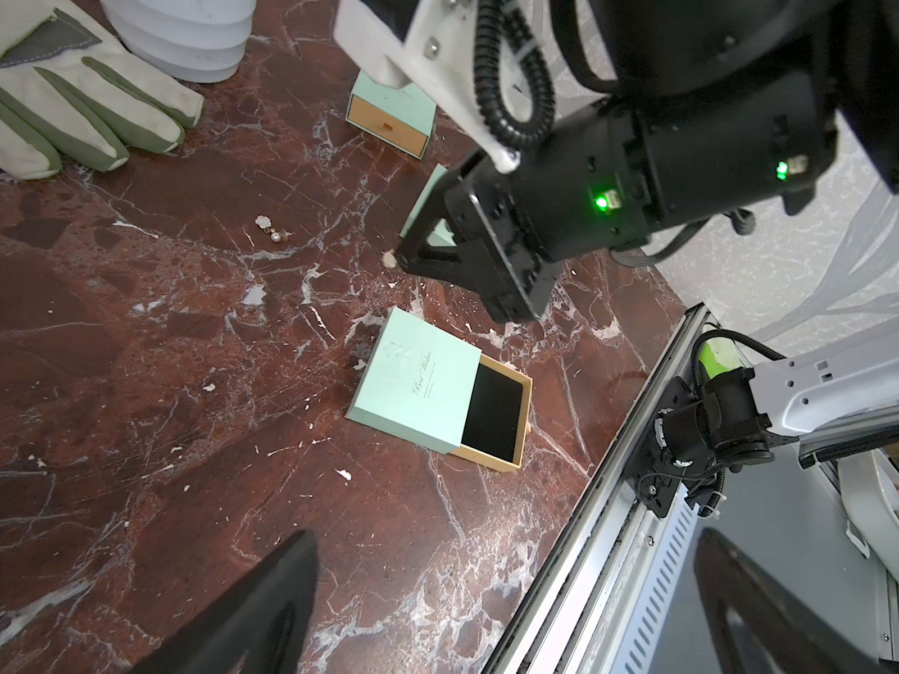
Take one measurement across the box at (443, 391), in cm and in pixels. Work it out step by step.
True span ≈ 16.2 cm
Edge pixels: (369, 361), (526, 426)
Apparent span = √((526 − 369)² + (426 − 361)²) = 170 px
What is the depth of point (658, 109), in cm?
13.0
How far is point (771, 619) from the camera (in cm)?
6.8
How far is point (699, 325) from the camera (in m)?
0.678
